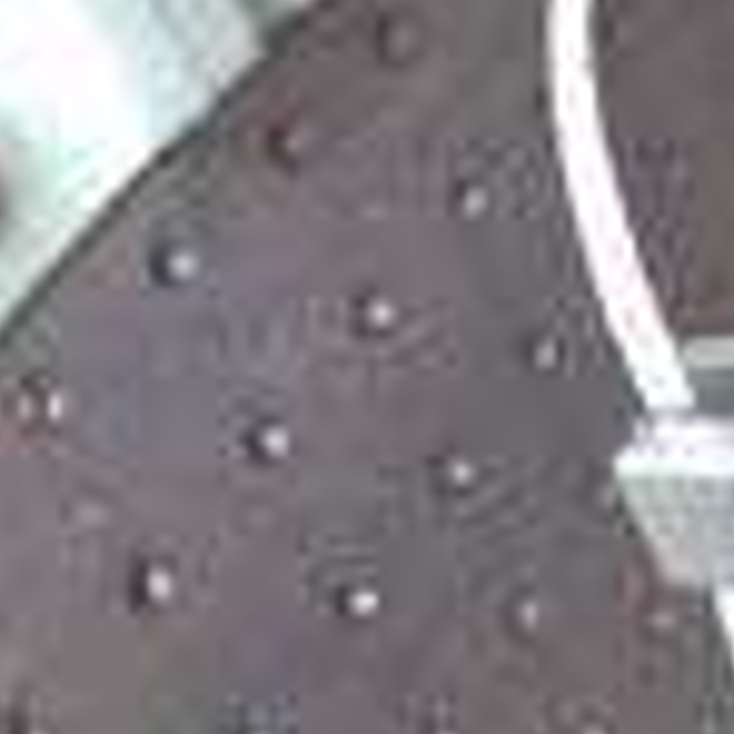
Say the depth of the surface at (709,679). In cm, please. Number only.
20.8
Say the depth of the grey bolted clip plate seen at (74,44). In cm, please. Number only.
14.2
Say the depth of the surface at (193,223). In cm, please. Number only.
15.3
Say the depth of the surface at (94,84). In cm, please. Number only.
14.3
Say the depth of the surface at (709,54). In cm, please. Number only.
21.8
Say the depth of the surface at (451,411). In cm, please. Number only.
17.6
